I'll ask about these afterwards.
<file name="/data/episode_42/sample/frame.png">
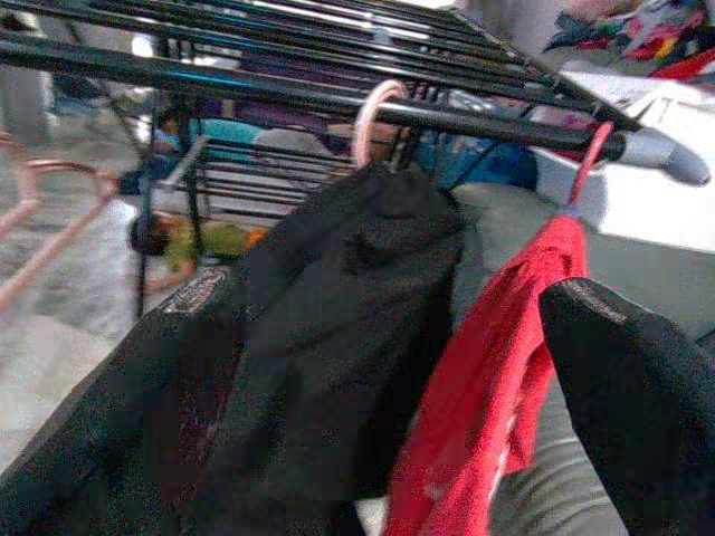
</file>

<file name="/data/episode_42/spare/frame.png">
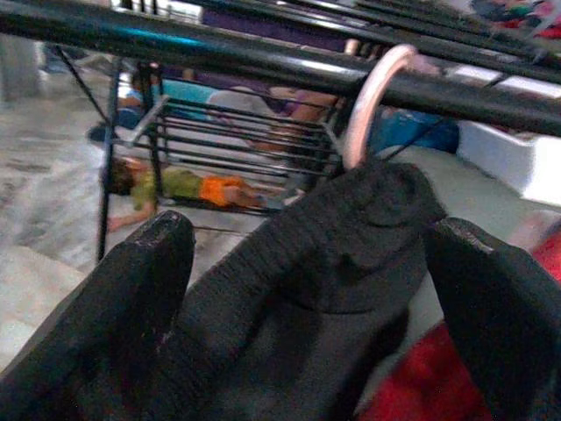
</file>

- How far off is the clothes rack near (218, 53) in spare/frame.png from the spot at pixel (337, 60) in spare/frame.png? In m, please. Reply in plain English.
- About 0.051 m apart.
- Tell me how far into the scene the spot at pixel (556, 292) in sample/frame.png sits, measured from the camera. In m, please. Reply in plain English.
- Close to 0.095 m.
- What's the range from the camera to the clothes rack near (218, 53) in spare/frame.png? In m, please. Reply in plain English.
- Approximately 0.153 m.
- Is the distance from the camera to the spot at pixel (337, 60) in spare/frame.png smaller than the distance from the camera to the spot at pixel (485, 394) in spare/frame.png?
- no
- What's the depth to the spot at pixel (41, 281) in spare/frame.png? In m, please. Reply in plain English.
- It's 0.891 m away.
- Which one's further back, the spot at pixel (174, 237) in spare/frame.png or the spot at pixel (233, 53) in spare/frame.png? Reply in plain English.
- It's the spot at pixel (233, 53) in spare/frame.png.
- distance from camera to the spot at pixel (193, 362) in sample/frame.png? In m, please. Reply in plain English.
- Its depth is about 0.072 m.
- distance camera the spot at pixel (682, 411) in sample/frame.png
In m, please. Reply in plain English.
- Maybe 0.062 m.
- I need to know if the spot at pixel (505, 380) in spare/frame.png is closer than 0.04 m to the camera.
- no
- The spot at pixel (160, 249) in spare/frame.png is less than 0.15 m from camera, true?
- yes
